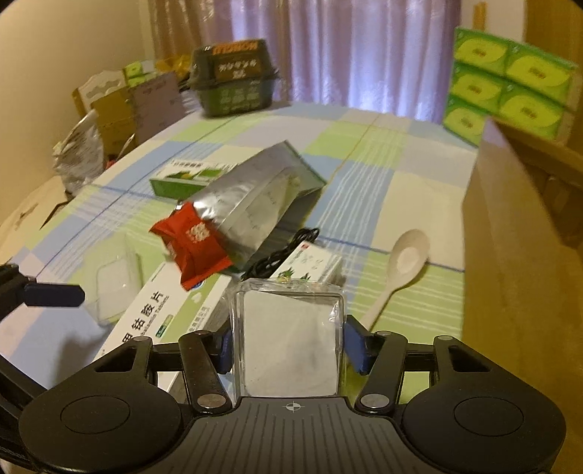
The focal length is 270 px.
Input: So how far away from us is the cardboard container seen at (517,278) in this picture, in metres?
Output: 0.110 m
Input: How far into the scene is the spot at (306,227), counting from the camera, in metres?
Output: 0.269 m
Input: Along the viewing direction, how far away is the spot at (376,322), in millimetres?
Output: 203 mm
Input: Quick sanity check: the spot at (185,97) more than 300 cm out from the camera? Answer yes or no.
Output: no
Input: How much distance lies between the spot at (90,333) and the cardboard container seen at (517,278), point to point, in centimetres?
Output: 32.2 cm
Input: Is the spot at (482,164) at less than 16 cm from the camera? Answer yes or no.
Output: no
